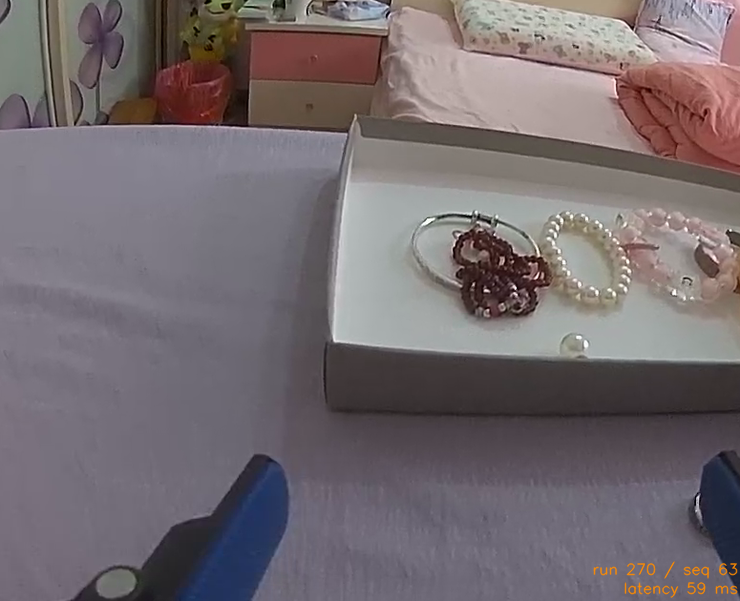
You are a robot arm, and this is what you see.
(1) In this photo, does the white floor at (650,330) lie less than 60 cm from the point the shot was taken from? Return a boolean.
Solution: true
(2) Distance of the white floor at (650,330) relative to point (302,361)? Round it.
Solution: 17 cm
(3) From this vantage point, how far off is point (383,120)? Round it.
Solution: 36 cm
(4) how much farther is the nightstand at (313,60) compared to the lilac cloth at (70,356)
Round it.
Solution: 158 cm
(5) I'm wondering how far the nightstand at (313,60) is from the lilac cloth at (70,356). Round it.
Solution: 178 cm
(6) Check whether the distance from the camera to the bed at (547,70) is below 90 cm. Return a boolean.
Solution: false
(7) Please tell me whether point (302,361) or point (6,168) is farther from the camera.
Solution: point (6,168)
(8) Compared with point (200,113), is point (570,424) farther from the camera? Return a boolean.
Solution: false
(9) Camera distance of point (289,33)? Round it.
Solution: 176 cm
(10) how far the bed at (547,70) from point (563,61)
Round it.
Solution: 10 cm
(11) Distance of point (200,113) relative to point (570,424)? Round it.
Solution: 182 cm
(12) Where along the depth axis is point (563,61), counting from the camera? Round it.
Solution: 165 cm
